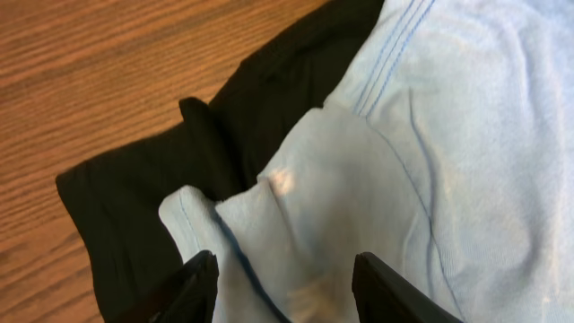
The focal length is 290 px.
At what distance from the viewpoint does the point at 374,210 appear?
130mm

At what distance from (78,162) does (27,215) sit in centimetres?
3.7

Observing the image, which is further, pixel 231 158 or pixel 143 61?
pixel 143 61

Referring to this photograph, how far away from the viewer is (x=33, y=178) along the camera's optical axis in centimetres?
15.3

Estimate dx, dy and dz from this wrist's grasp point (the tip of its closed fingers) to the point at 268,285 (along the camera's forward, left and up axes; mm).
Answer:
(21, 6, -15)

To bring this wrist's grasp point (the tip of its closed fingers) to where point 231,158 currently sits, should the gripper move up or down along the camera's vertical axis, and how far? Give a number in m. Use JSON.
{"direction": "up", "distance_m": 0.036}

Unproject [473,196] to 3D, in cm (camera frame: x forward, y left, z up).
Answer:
(12.9, -8.5, -1.6)

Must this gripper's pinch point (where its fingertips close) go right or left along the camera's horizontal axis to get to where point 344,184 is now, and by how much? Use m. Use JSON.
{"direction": "right", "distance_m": 0.027}

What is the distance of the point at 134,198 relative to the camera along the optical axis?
14.1 centimetres

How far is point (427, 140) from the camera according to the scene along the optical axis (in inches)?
5.24

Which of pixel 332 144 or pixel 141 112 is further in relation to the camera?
pixel 141 112

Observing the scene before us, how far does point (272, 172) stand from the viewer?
13.2cm

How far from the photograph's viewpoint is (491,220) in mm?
128

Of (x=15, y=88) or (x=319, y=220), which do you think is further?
(x=15, y=88)

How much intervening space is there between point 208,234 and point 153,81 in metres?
0.091

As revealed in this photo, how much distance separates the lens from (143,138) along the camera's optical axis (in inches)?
5.94

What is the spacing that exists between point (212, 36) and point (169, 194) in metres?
0.088

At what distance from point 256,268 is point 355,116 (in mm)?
82

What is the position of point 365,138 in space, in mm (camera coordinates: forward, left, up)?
(133, -37, 10)

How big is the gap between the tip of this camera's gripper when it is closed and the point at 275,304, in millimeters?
31

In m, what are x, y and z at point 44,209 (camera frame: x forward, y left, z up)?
(0.150, 0.125, -0.026)

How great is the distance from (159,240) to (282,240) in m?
0.062

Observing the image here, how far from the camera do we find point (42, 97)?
0.521 feet

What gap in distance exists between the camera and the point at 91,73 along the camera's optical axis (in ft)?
0.523

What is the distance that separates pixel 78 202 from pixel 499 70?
0.215 m
